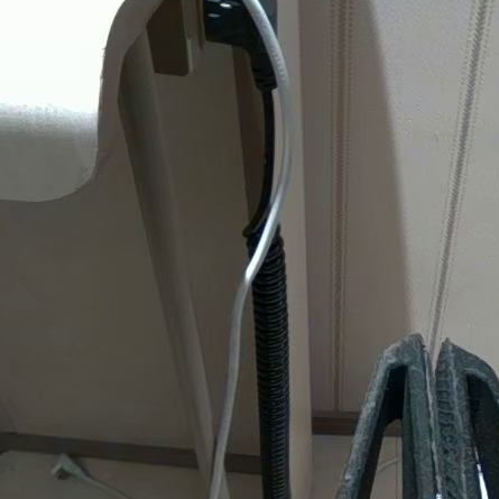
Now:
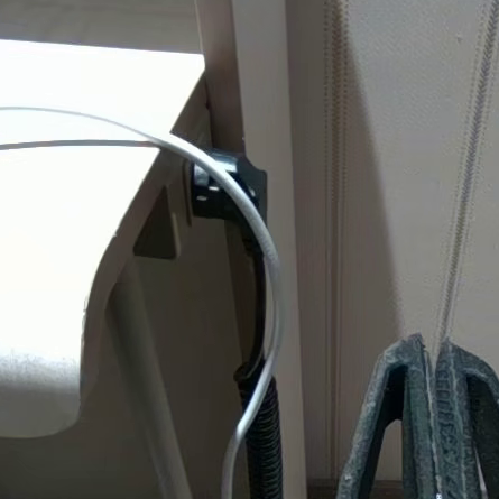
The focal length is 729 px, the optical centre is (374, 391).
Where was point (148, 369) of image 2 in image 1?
[160, 176]
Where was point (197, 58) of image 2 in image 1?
out of view
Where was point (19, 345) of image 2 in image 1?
[40, 78]
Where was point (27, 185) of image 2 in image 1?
out of view
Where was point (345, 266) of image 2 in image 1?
[350, 176]
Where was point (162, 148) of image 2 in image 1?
out of view
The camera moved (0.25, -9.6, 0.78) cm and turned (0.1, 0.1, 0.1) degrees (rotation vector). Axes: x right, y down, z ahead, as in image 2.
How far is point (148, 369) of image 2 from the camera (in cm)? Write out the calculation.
Same point in image 1: (160, 176)
Lens distortion: small
Without the rotation = (160, 176) rotated by (-0.1, -0.1, -0.1) degrees = (158, 178)
Parallax in y = 178 - 369 = -191 px
Pixels from centre = 178 - 391 = -213 px
Depth = (focal length × move down - pixels from centre × move ahead) / parallax = (729 × (-9.6) - (-213) × 0.78) / (-191) = (-6998.4 - (-166.14)) / (-191) = -6832.26 / (-191) = 35.8 cm
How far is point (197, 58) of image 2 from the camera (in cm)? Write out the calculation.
Same point in image 1: out of view, so can't triangulate
Depth by eye ≈ 36.9 cm
